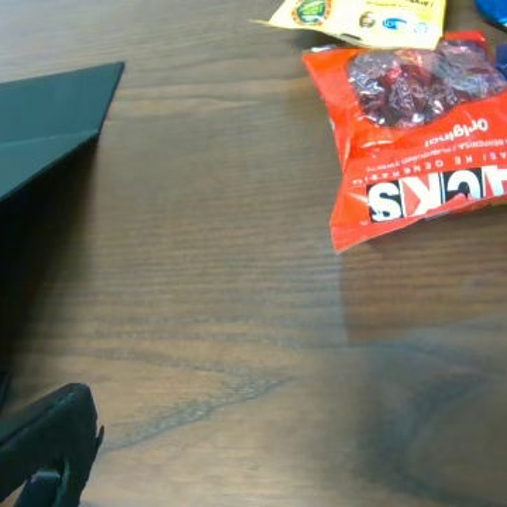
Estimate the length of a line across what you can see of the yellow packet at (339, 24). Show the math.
True size ≈ 10.7 cm
Edges: (269, 24), (442, 24)
Size in pixels = 442 − 269 = 173 px
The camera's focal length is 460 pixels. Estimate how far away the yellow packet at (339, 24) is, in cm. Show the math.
Depth = focal length × true size / size in pixels = 460 × 10.7 / 173 = 28.5 cm
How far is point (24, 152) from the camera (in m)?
0.298
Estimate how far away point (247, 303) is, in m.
0.220
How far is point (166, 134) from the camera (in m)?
0.295
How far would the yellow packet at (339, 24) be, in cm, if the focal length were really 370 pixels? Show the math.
Depth = focal length × true size / size in pixels = 370 × 10.7 / 173 = 22.9 cm
